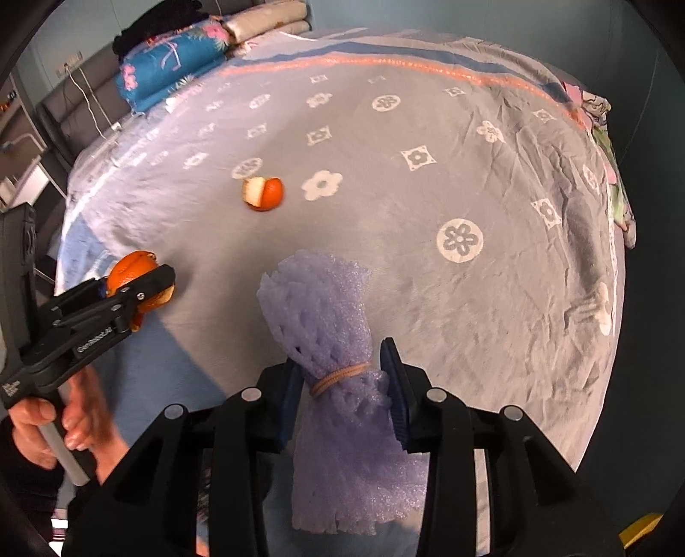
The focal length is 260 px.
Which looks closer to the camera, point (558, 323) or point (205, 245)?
point (558, 323)

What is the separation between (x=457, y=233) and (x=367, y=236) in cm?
8.2

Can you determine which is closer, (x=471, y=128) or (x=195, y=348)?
(x=195, y=348)

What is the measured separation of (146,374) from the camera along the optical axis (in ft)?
0.629

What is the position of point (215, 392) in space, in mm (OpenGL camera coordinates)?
(-104, -93, -180)

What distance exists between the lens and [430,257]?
0.705 feet

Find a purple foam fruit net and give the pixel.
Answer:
(329,325)

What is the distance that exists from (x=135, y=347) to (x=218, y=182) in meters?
0.245

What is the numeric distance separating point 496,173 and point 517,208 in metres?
0.051

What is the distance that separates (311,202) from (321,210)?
0.059 ft

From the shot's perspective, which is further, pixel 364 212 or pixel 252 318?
pixel 364 212

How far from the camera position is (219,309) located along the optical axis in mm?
221

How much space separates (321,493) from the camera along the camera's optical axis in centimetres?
7.6

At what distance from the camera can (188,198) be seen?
1.061ft

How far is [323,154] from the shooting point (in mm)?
308

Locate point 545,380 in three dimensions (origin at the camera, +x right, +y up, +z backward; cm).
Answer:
(14.9, -7.6, -14.2)

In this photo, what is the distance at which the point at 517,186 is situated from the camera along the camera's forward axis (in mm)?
231

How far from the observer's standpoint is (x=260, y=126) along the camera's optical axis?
1.258 ft

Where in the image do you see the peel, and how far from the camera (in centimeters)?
(128, 270), 15.2 centimeters
